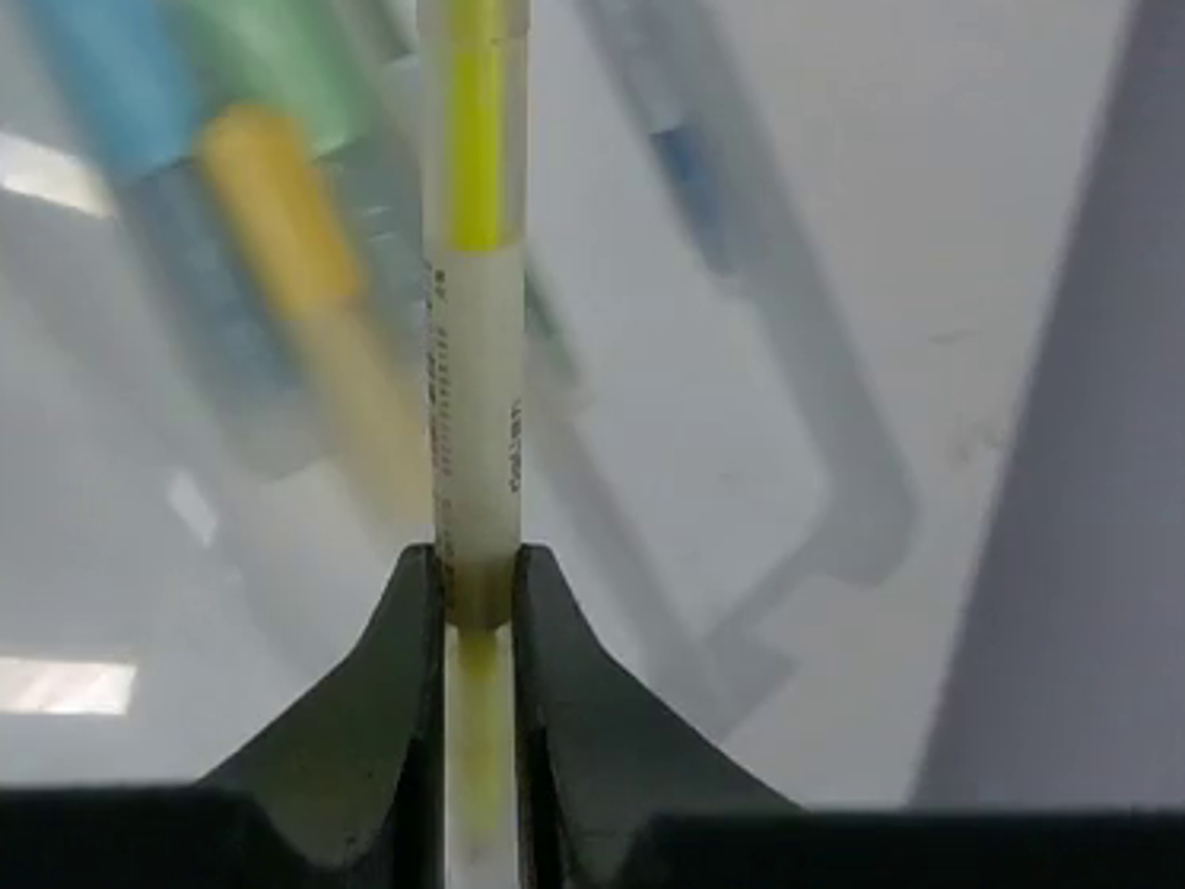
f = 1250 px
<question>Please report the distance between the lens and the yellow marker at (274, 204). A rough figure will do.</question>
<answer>roughly 10 inches</answer>
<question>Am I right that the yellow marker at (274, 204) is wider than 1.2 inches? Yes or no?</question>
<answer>no</answer>
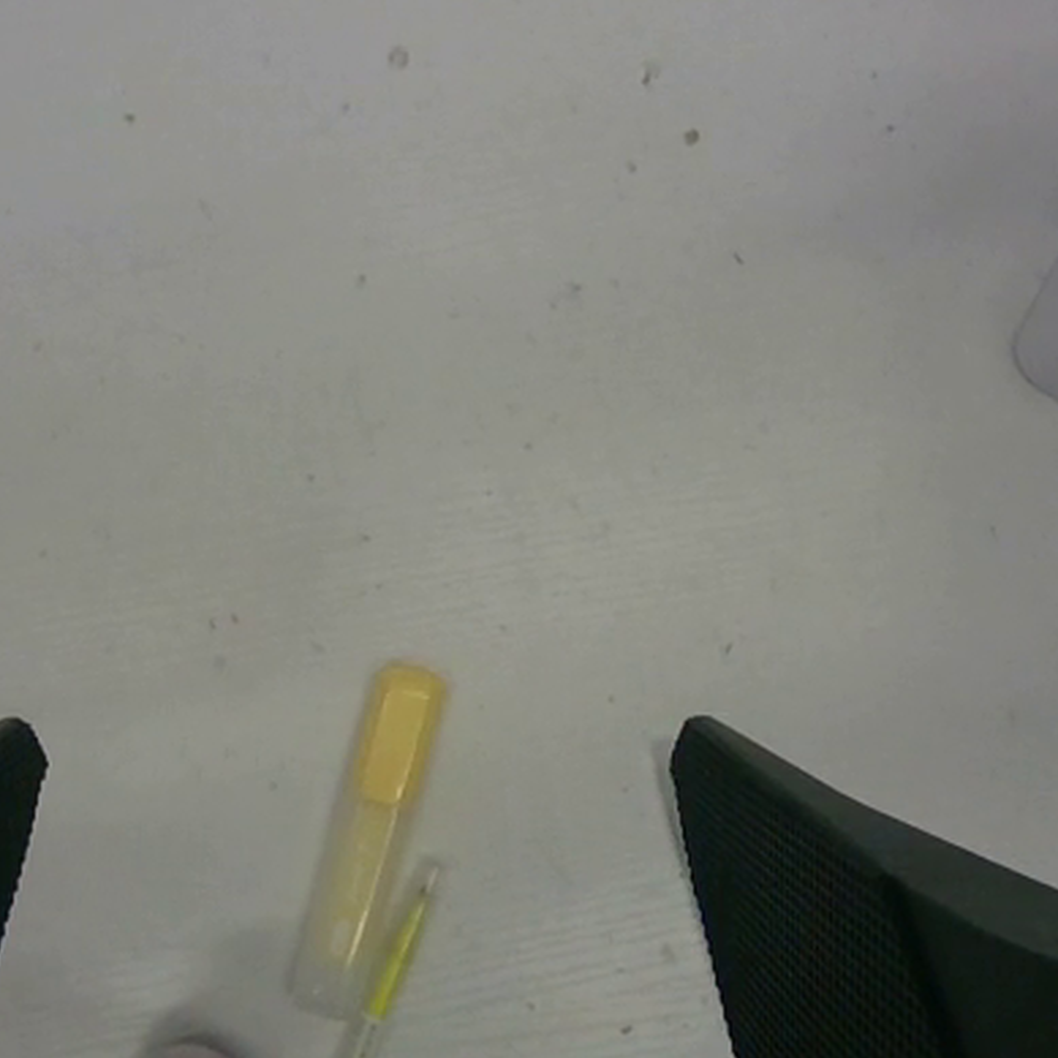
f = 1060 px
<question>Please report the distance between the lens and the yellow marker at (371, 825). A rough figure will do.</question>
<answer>roughly 14 inches</answer>
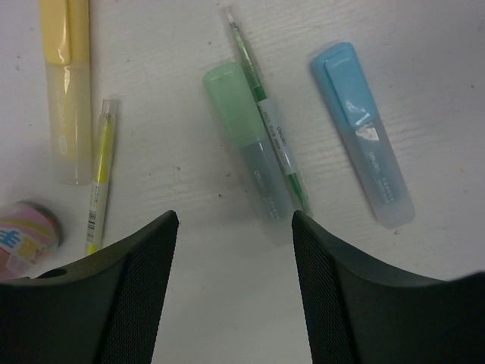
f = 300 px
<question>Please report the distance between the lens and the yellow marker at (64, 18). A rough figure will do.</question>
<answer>roughly 6 inches</answer>
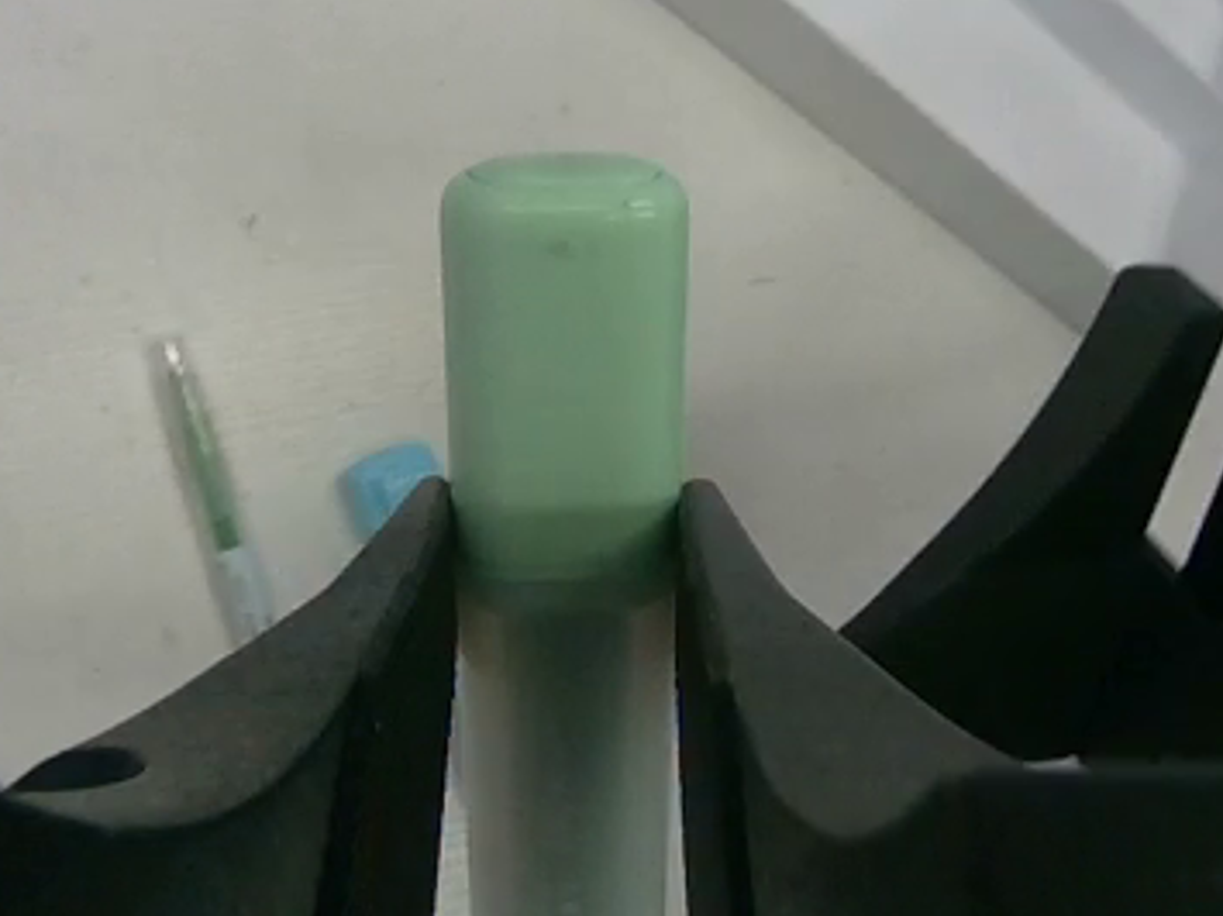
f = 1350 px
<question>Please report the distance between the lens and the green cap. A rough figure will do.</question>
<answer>roughly 5 inches</answer>
